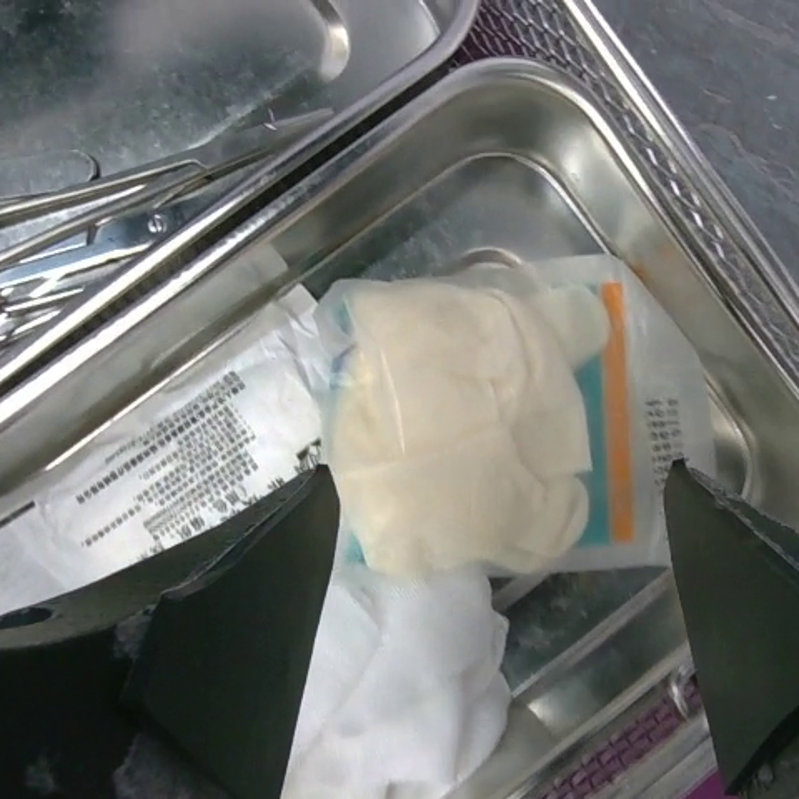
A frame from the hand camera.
The left/right gap between the gripper fingers and the cloth at pixel x=405, y=703 measures 3 centimetres to the left.
The left/right gap between the gripper fingers and the white packet at pixel x=213, y=440 measures 9 centimetres to the left.
Relative to the camera, the cloth at pixel x=405, y=703 sits at a depth of 20 centimetres.
Moving straight along its axis, the tool tip reaches the level of the white packet at pixel x=213, y=440 after 5 centimetres.
